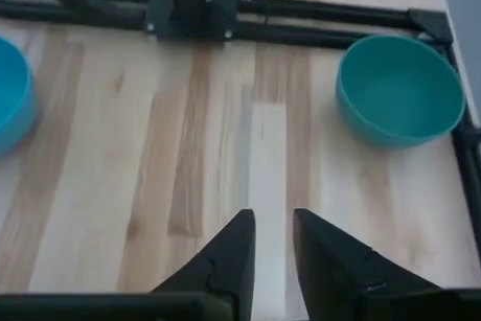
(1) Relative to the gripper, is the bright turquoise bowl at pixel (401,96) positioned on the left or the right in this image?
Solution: right
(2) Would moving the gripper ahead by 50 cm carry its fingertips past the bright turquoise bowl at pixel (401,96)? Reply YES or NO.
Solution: YES
